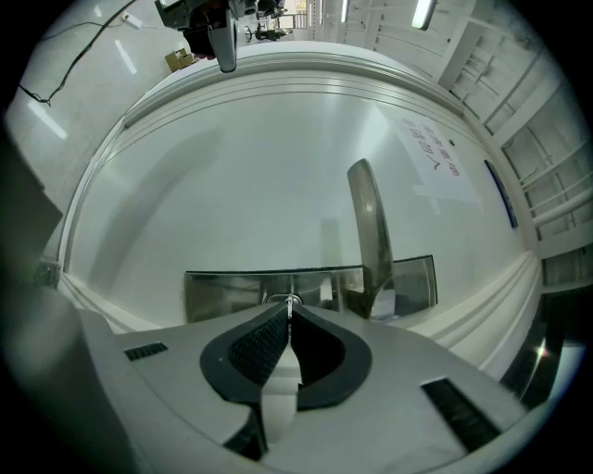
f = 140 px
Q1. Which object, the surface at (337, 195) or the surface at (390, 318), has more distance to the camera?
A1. Comparing how far the surface at (337, 195) and the surface at (390, 318) are from the camera, the farther is the surface at (337, 195).

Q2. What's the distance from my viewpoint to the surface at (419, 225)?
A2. From the viewpoint of this photo, the surface at (419, 225) is 16.9 cm away.

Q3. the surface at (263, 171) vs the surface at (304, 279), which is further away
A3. Of the surface at (263, 171) and the surface at (304, 279), the one with the larger depth is the surface at (263, 171).

